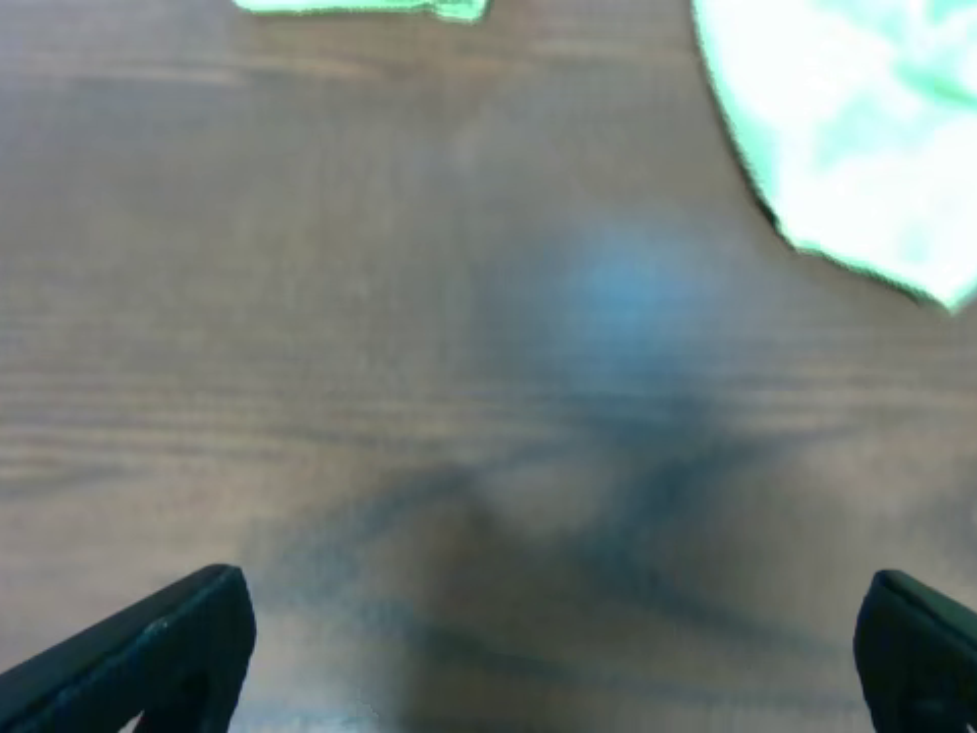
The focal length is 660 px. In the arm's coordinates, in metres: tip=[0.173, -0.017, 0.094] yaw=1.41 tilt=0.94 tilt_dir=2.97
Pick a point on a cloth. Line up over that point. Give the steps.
Cloth: pixel (931, 115)
Spot straight below the gripper: (535, 658)
Offset right in the image: about 0.171 m
Offset up in the image: about 0.221 m
Image right, in the arm's axes = (cos(yaw), sin(yaw)) = (cos(1.41), sin(1.41)) = (0.160, 0.987)
Image up, in the arm's axes = (-sin(yaw), cos(yaw)) = (-0.987, 0.160)
Move = offset right * image right + offset up * image up = 0.171 * (0.160, 0.987) + 0.221 * (-0.987, 0.160) = (-0.191, 0.204) m
Goal = tip + move = (0.173, -0.017) + (-0.191, 0.204) = (-0.018, 0.187) m
Distance to move = sqrt((-0.191)^2 + 0.204^2) = 0.279 m
Lined up already (within 0.02 m)? 0.279 >= 0.02, so no
